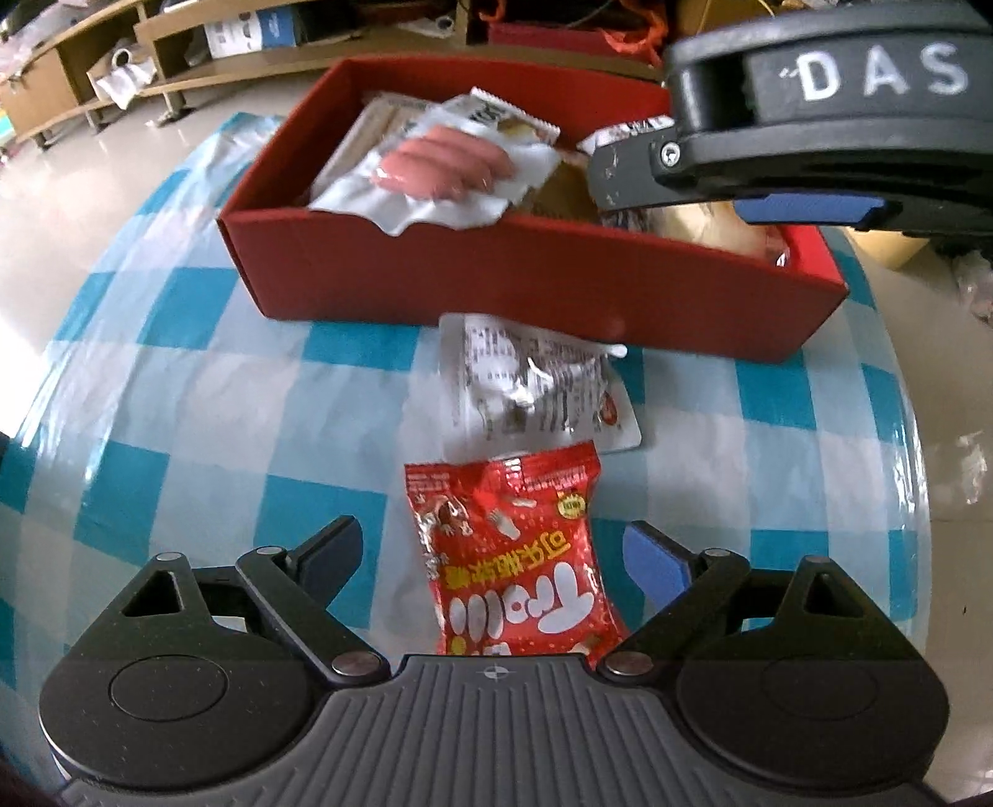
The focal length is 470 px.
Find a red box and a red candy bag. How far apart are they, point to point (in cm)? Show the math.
Red box: pixel (591, 281), depth ~ 18.2 cm
Red candy bag: pixel (501, 527), depth ~ 17.3 cm
Gap in the image plane ~ 10.4 cm
Depth gap = 18.2 - 17.3 = 0.9 cm
Total distance = sqrt(gap in the image plane**2 + depth gap**2) = sqrt(10.4**2 + 0.9**2) = 10.4 cm
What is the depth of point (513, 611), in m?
0.16
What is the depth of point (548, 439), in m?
0.19
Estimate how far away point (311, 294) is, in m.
0.20
